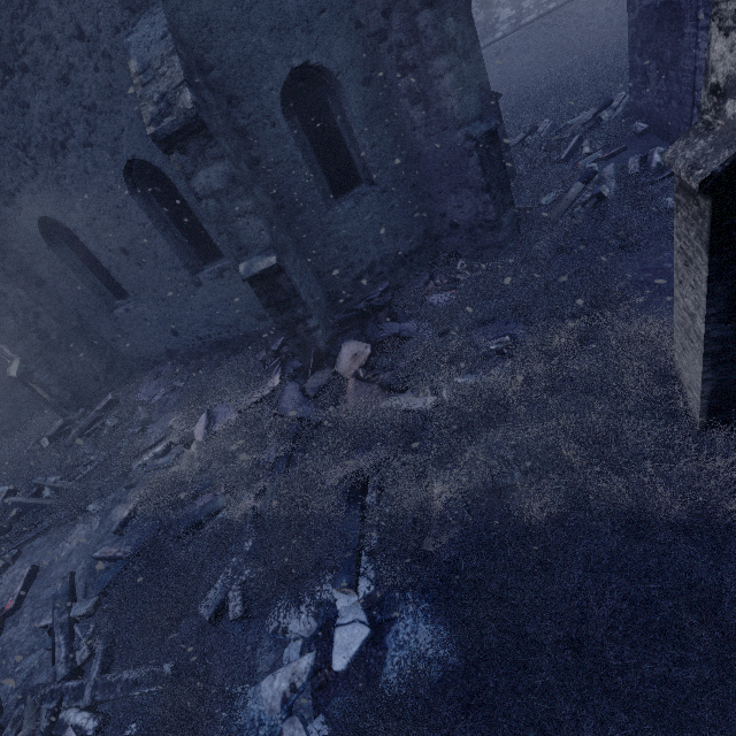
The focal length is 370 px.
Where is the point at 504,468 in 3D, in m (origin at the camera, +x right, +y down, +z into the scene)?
(1.29, 0.95, 3.48)

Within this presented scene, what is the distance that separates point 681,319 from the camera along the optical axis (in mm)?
2775

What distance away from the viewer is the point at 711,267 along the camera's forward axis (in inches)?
83.5

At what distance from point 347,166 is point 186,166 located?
2.66m

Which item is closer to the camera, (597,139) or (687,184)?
(687,184)

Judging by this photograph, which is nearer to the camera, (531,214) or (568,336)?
(568,336)

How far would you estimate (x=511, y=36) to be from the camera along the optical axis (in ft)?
75.5

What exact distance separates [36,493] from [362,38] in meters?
9.66

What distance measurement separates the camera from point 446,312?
5.75 m

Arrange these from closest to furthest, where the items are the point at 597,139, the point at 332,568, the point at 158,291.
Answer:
the point at 332,568, the point at 158,291, the point at 597,139

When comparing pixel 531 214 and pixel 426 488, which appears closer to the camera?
pixel 426 488

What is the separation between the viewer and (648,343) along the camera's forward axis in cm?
368

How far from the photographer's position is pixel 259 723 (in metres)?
2.83

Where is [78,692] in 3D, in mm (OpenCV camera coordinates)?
(-2809, 3155, 3574)

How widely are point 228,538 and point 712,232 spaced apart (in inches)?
187

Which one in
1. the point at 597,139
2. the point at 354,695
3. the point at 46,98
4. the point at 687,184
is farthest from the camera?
the point at 597,139

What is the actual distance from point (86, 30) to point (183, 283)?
3683mm

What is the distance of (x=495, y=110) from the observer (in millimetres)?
8195

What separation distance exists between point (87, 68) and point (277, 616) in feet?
23.8

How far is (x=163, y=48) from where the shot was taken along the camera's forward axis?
4.42 m

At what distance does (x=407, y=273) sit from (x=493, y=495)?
16.2ft

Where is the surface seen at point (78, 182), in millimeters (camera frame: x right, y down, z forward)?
(-4983, -3200, 6340)

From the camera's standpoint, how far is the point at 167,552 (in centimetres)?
432
